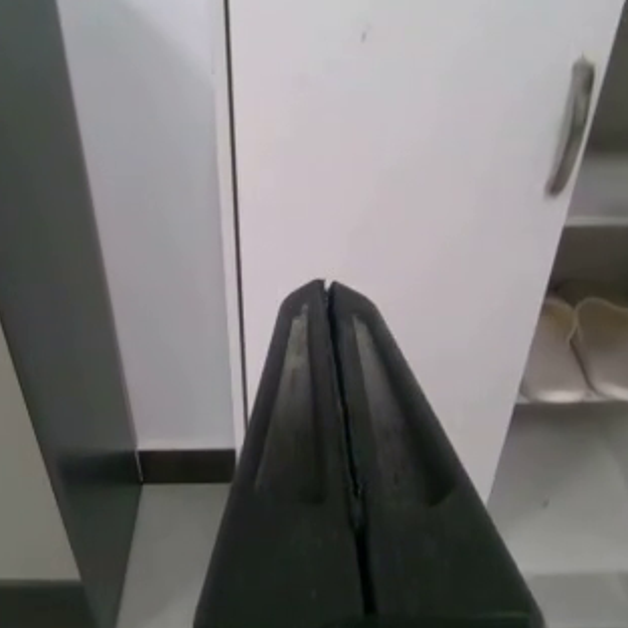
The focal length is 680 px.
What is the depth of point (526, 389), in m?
0.66
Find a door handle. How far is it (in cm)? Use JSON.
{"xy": [582, 71], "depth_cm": 41.0}
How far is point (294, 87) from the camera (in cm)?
41.4
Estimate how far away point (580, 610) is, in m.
0.82
